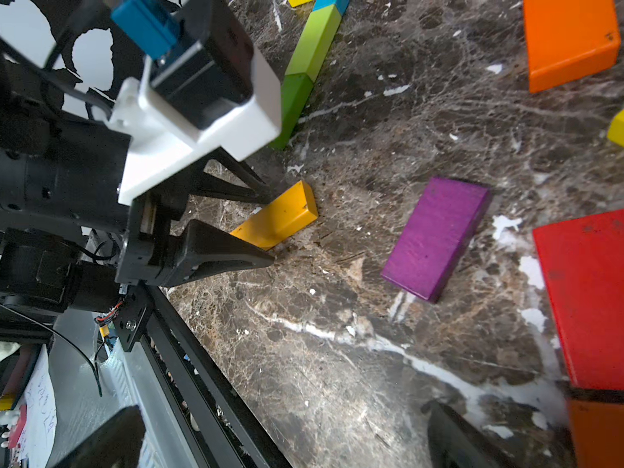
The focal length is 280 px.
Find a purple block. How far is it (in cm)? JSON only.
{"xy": [452, 205], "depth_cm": 14.4}
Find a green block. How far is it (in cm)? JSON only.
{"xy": [321, 27], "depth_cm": 25.2}
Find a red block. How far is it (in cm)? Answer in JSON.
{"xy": [612, 296], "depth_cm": 10.2}
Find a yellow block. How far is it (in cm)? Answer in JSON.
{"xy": [290, 212], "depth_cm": 21.9}
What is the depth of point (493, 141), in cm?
15.2
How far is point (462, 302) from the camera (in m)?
0.143
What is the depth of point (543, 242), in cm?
11.8
